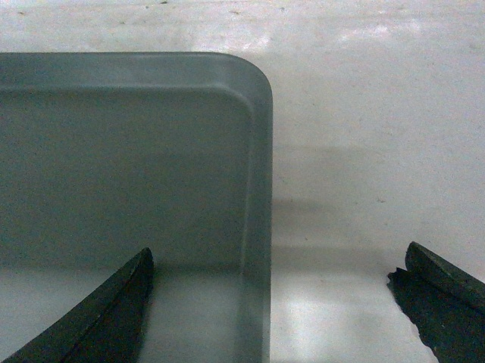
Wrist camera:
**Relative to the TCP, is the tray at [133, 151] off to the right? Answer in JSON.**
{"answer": false}

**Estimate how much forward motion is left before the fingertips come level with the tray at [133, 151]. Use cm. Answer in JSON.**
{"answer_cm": 4.9}

